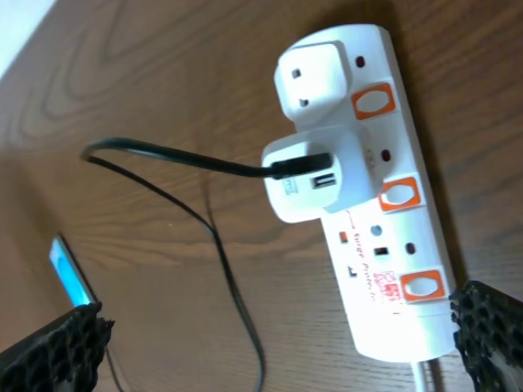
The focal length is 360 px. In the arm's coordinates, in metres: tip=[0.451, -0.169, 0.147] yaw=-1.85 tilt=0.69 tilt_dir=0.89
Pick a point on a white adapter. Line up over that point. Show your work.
White adapter: pixel (338, 79)
Spot straight below the gripper: (413, 222)
Gap right in the picture ≈ -0.044 m
Gap up in the picture ≈ 0.079 m
Picture right, in the arm's axes = (cos(yaw), sin(yaw)) = (cos(-1.85), sin(-1.85)) = (-0.276, -0.961)
Picture up, in the arm's axes = (-sin(yaw), cos(yaw)) = (0.961, -0.276)
Move = gap right · picture right + gap up · picture up = -0.044 · (-0.276, -0.961) + 0.079 · (0.961, -0.276) = (0.088, 0.020) m
Target = tip + move = (0.451, -0.169) + (0.088, 0.020) = (0.539, -0.149) m
Length of the move = √(0.088² + 0.020²) = 0.090 m
Lined up before moving (within 0.02 m)? 0.090 ≥ 0.02, so no
